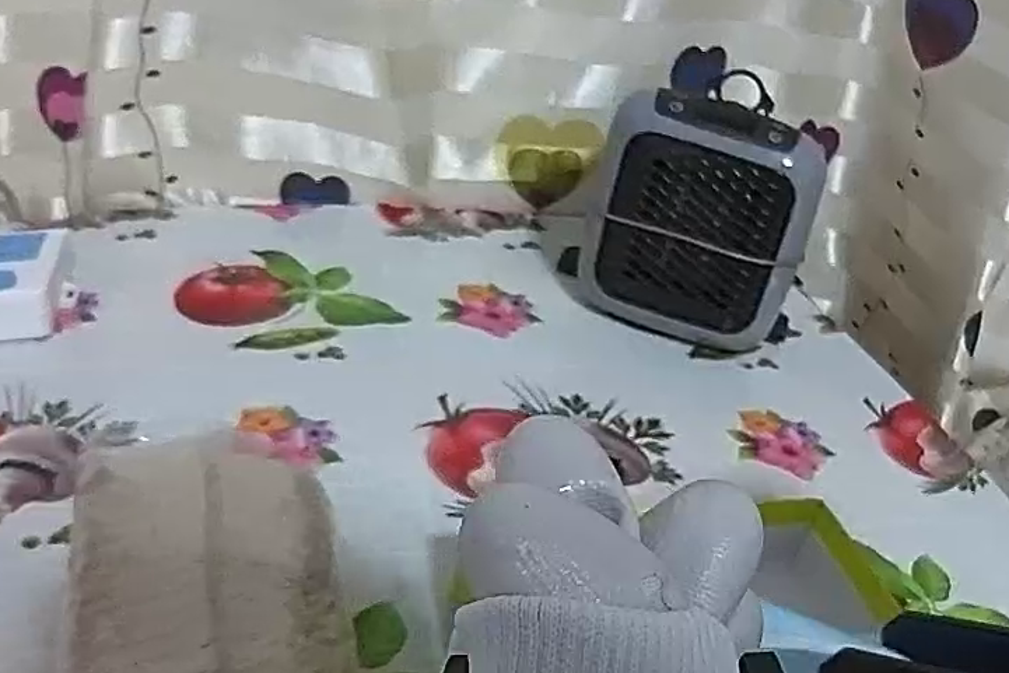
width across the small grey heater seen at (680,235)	12.4 centimeters
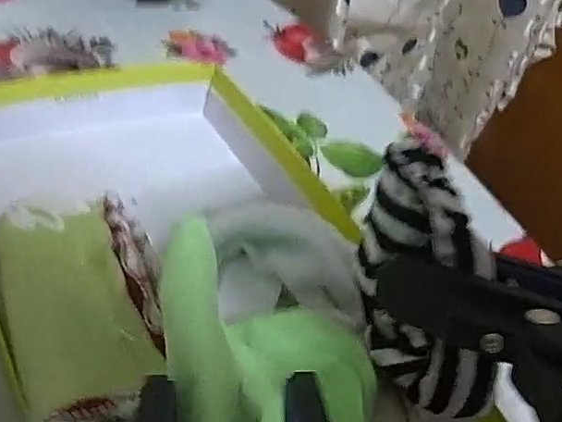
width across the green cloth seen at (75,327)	4.0 centimeters
